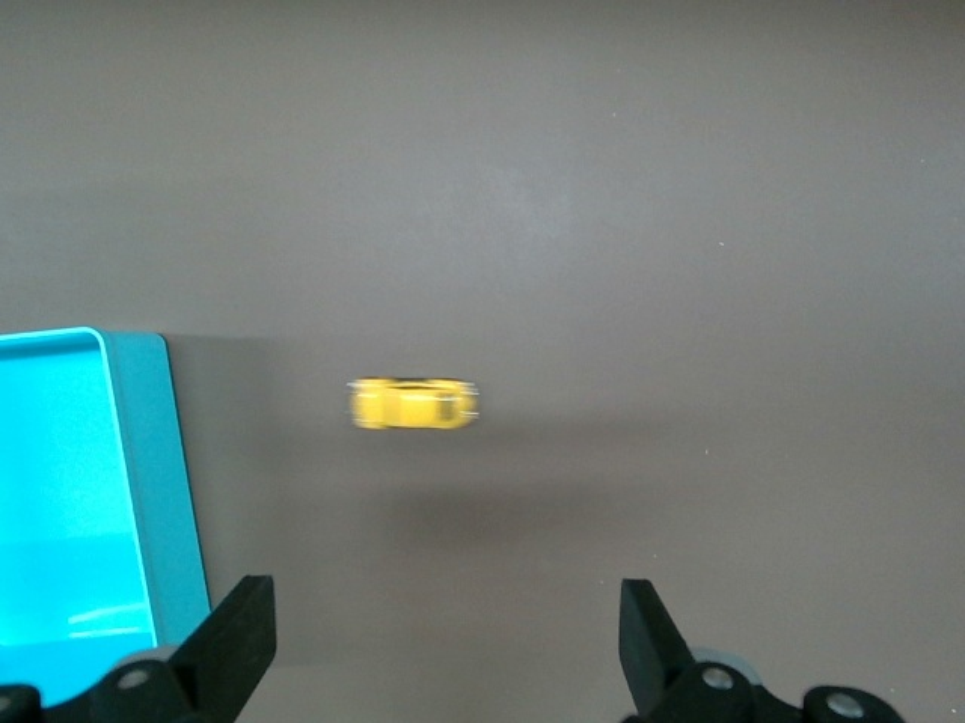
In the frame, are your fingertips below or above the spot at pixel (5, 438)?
below
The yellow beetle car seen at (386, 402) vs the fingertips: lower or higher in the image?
higher
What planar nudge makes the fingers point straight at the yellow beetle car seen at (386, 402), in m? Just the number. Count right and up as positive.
-0.076, 0.003
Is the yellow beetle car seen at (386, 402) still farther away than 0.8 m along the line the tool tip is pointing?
no
